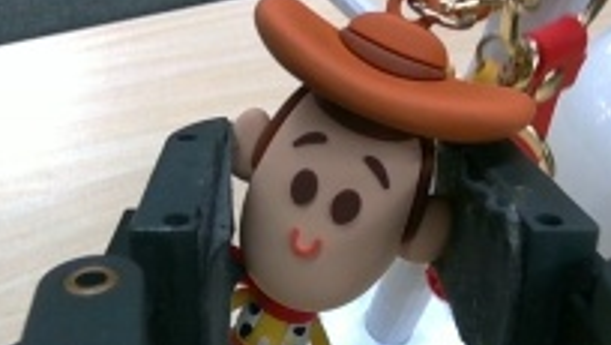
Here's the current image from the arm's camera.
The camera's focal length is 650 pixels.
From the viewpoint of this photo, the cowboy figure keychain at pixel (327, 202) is 87 millimeters away.
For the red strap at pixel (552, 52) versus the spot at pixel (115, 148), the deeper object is the spot at pixel (115, 148).
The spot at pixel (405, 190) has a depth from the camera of 91 millimeters.
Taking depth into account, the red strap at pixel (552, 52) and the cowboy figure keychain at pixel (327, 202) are 69 millimeters apart.
